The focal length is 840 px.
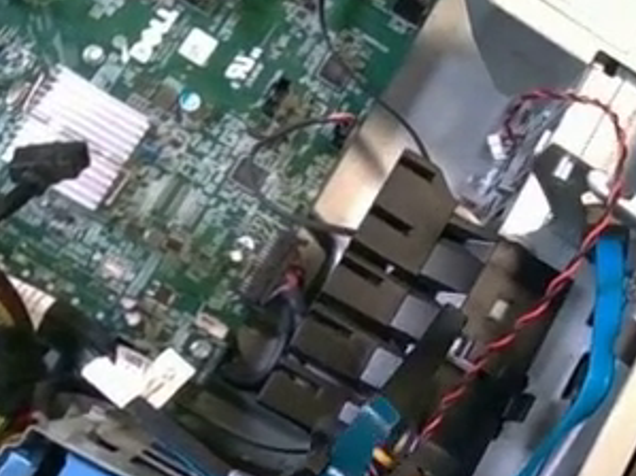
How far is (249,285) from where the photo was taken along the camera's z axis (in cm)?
35.2

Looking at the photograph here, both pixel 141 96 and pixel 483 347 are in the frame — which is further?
pixel 141 96

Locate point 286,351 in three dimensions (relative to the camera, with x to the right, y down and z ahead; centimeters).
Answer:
(-1.0, 3.8, 28.0)

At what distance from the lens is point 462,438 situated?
264mm

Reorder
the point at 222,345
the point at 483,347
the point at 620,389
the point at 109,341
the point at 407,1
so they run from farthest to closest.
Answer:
the point at 407,1 > the point at 222,345 > the point at 109,341 > the point at 483,347 > the point at 620,389

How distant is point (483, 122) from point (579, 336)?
138 millimetres

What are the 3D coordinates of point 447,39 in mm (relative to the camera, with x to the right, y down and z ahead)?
(61, -92, 390)

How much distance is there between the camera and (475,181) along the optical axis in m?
0.38

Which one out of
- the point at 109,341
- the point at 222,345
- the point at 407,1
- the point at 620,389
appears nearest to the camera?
the point at 620,389

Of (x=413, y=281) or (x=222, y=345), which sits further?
(x=222, y=345)

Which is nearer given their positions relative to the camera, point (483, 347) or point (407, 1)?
point (483, 347)

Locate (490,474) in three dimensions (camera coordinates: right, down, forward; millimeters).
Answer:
(57, 78, 266)

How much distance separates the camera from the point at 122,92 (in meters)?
0.36

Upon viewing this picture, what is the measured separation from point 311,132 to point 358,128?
20 millimetres

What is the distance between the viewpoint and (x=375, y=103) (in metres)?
0.38

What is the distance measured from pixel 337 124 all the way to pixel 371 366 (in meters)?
0.12

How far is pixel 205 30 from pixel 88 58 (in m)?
0.05

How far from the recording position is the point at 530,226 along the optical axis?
0.929 ft

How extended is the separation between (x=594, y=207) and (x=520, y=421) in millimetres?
73

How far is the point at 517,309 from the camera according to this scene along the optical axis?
27.6cm

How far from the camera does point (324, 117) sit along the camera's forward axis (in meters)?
0.36

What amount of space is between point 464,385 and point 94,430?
4.36 inches

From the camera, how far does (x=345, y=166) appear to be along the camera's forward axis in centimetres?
37.8
